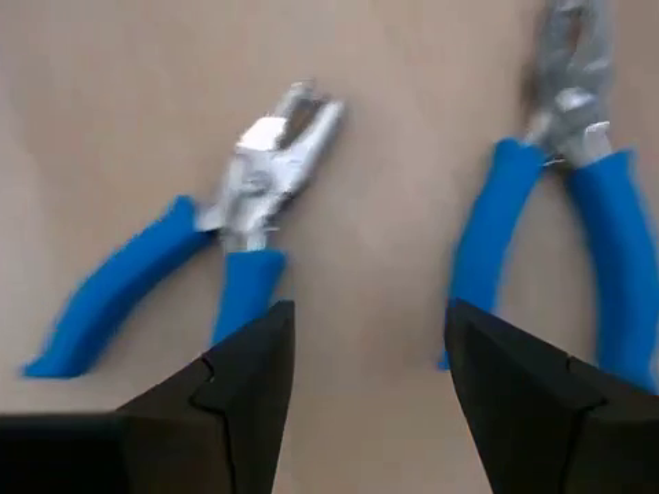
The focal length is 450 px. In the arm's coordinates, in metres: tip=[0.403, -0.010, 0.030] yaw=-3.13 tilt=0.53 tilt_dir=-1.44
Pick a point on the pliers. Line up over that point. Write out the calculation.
Pliers: at (282, 144)
Where the gripper would land: (373, 320)
Gap right in the image ≈ -0.031 m
Gap up in the image ≈ 0.059 m
Image right, in the arm's axes = (cos(yaw), sin(yaw)) = (cos(-3.13), sin(-3.13)) = (-1.000, -0.012)
Image up, in the arm's axes = (-sin(yaw), cos(yaw)) = (0.012, -1.000)
Move = gap right × image right + gap up × image up = -0.031 × (-1.000, -0.012) + 0.059 × (0.012, -1.000) = (0.032, -0.059) m
Goal = tip + move = (0.403, -0.010) + (0.032, -0.059) = (0.435, -0.069) m
Distance to move = √(0.032² + (-0.059)²) = 0.067 m
Lined up already (within 0.02 m)? 0.067 ≥ 0.02, so no
